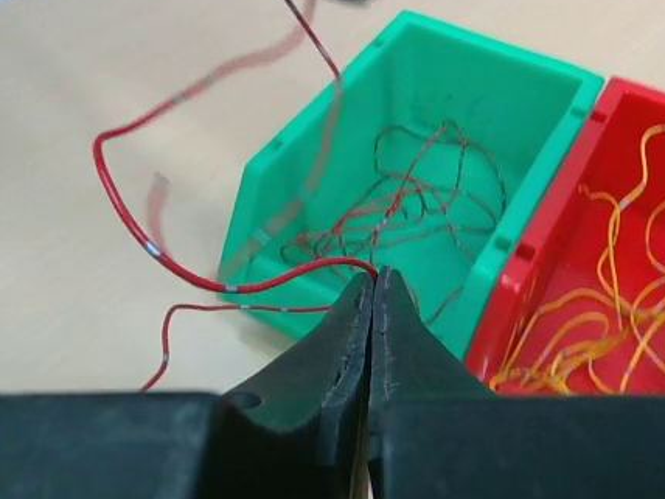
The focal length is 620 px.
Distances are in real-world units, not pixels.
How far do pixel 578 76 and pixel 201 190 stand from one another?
22.3 cm

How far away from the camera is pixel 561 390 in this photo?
0.244 meters

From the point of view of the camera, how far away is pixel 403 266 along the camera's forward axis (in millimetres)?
322

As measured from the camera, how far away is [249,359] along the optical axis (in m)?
0.306

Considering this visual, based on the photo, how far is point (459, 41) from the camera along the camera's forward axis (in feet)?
1.040

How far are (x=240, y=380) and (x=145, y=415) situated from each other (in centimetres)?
27.2

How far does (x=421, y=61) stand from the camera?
34.1 centimetres

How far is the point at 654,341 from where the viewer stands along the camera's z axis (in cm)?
27.8

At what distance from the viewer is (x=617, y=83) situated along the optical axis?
11.17 inches

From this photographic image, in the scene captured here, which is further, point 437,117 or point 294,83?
point 294,83

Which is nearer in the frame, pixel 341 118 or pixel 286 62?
pixel 341 118

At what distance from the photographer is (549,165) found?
258 mm

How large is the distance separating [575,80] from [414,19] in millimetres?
95

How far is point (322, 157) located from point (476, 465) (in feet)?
0.926

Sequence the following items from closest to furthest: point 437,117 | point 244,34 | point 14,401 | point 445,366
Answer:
point 14,401
point 445,366
point 437,117
point 244,34

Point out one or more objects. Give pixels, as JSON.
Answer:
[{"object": "red cable", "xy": [148, 246]}]

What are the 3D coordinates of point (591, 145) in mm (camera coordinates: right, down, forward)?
(115, -46, 261)

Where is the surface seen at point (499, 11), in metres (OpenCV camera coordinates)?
(0.132, -0.188, 0.462)
